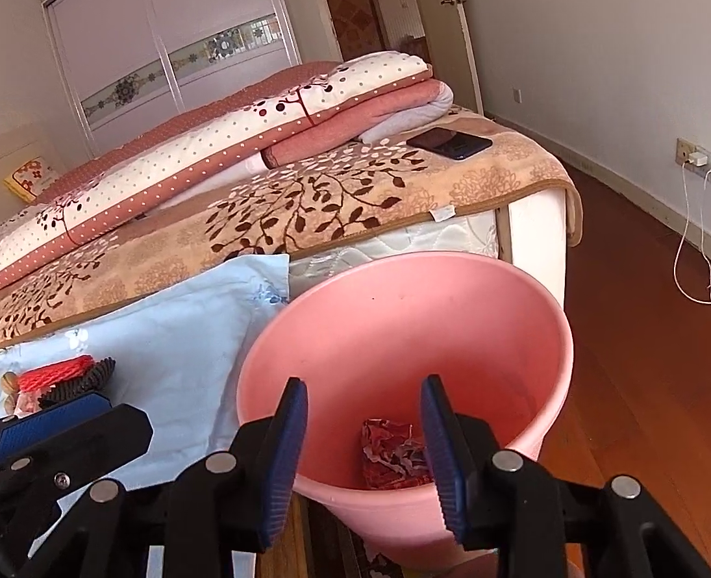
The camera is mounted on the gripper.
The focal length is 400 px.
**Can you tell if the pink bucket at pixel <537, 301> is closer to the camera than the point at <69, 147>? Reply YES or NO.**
YES.

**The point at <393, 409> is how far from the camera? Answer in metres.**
0.402 metres.

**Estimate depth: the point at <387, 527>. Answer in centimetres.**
20.3 centimetres.

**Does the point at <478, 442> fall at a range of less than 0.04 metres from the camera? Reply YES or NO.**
NO.

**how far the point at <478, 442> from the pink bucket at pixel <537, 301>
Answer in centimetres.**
19.7 centimetres.

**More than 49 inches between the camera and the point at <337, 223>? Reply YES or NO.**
NO.

